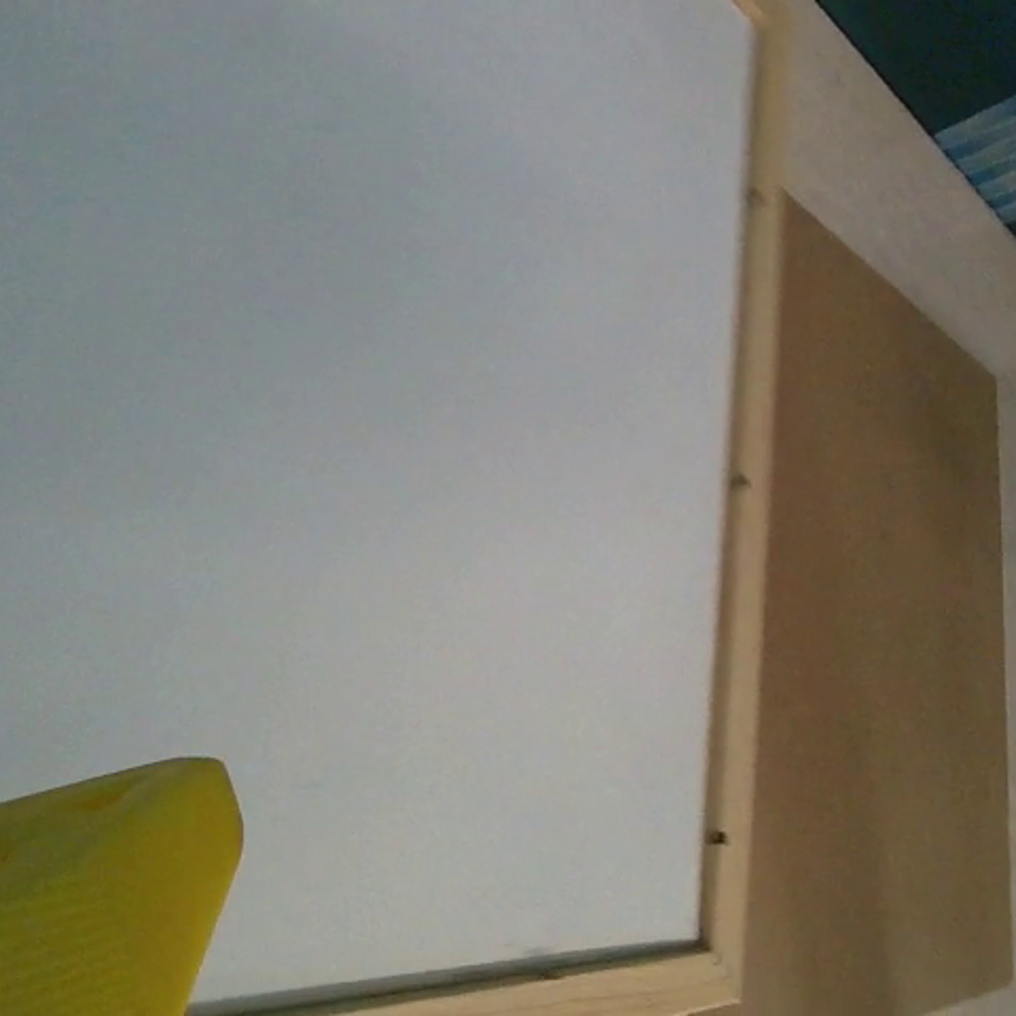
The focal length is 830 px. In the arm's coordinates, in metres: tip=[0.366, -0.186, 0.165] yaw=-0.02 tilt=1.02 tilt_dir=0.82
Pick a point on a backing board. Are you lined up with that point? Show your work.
Backing board: pixel (883, 636)
Going straight down, the gripper lands at: (175, 741)
Error right in the image ≈ 0.345 m
Error up in the image ≈ 0.041 m
Image right, in the arm's axes = (cos(yaw), sin(yaw)) = (cos(-0.02), sin(-0.02)) = (1.000, -0.020)
Image up, in the arm's axes = (-sin(yaw), cos(yaw)) = (0.020, 1.000)
Move = error right · image right + error up · image up = 0.345 · (1.000, -0.020) + 0.041 · (0.020, 1.000) = (0.346, 0.034) m
Target = tip + move = (0.366, -0.186) + (0.346, 0.034) = (0.712, -0.152) m
Length of the move = √(0.346² + 0.034²) = 0.348 m
Lined up (within 0.02 m)? 0.348 ≥ 0.02, so no
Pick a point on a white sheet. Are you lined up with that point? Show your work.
White sheet: pixel (333, 426)
Going straight down, the gripper lands at: (175, 741)
Error right in the image ≈ 0.032 m
Error up in the image ≈ 0.086 m
Image right, in the arm's axes = (cos(yaw), sin(yaw)) = (cos(-0.02), sin(-0.02)) = (1.000, -0.020)
Image up, in the arm's axes = (-sin(yaw), cos(yaw)) = (0.020, 1.000)
Move = error right · image right + error up · image up = 0.032 · (1.000, -0.020) + 0.086 · (0.020, 1.000) = (0.034, 0.085) m
Target = tip + move = (0.366, -0.186) + (0.034, 0.085) = (0.400, -0.101) m
Length of the move = √(0.034² + 0.085²) = 0.092 m
Lined up (within 0.02 m)? 0.092 ≥ 0.02, so no
